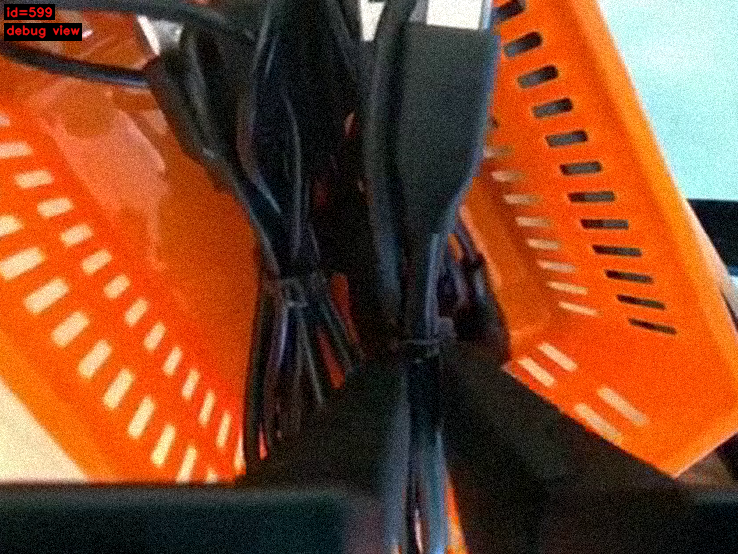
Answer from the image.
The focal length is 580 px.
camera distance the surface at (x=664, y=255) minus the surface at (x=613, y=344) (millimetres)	-29
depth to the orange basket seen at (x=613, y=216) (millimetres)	123
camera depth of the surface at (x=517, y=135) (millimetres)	131
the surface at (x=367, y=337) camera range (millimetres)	114
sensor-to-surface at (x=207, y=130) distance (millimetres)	105
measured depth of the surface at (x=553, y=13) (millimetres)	102
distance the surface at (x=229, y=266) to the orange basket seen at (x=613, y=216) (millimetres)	88
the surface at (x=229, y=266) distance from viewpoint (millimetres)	138
